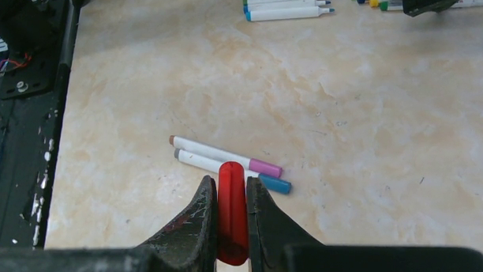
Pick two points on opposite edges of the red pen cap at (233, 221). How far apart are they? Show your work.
Physical size ≈ 4.0 cm
Edges: (233, 162), (233, 265)
Size in pixels = 265 − 162 = 103 px
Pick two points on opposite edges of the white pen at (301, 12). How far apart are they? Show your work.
Physical size ≈ 11.0 cm
Edges: (246, 17), (334, 10)
Size in pixels = √((334 − 246)² + (17 − 10)²) = 88 px
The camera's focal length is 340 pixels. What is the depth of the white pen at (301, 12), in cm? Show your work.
Distance from the camera = focal length × physical size ÷ size in pixels = 340 × 11.0 ÷ 88 = 42.5 cm
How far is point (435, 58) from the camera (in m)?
0.37
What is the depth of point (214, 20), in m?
0.46
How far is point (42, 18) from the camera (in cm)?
46.1
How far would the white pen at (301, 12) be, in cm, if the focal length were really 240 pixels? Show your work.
Distance from the camera = focal length × physical size ÷ size in pixels = 240 × 11.0 ÷ 88 = 30.0 cm
